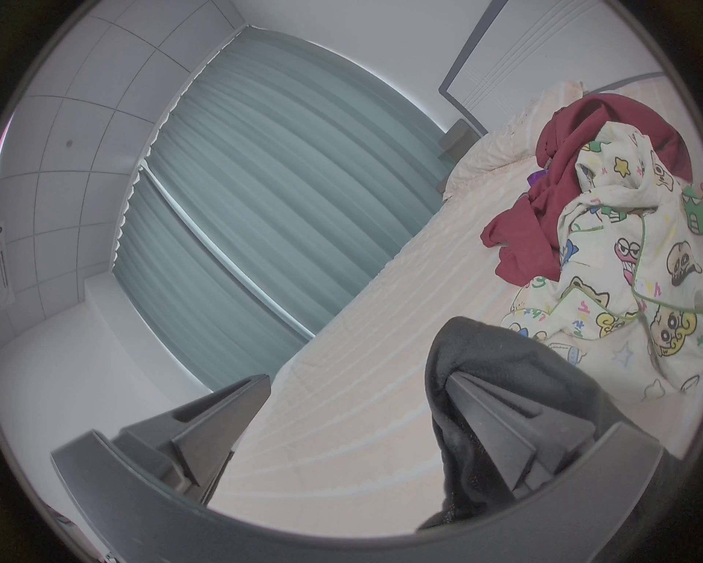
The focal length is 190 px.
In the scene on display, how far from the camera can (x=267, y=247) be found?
1310 millimetres

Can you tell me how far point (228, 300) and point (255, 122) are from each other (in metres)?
1.429

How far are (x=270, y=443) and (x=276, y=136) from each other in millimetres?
1695

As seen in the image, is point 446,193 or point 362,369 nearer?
point 362,369

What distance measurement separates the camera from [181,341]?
1603 mm

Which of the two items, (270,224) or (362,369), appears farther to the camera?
(270,224)

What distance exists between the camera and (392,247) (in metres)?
1.276

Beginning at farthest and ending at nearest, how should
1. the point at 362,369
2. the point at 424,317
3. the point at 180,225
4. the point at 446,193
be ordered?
the point at 180,225, the point at 446,193, the point at 362,369, the point at 424,317

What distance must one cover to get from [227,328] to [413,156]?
2050 millimetres

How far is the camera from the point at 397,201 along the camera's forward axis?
1.199 meters

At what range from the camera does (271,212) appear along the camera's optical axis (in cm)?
124.1

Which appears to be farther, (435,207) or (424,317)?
(435,207)

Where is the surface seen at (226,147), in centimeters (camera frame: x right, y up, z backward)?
(-96.5, 104.1, -111.1)

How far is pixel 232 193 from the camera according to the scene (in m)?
1.208

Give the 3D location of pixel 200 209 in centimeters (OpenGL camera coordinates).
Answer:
(-123.3, 58.8, -124.4)

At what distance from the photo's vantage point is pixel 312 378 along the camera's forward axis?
64.8 cm

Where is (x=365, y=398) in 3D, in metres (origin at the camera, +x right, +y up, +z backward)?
(0.029, -0.229, -0.336)

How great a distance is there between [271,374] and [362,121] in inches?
87.00

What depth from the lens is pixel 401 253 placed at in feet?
2.935

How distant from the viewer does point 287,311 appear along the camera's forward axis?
56.42 inches

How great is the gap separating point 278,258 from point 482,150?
4.408 feet

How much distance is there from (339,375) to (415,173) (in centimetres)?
127.9

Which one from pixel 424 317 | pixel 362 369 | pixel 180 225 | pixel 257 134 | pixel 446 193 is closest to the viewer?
pixel 424 317
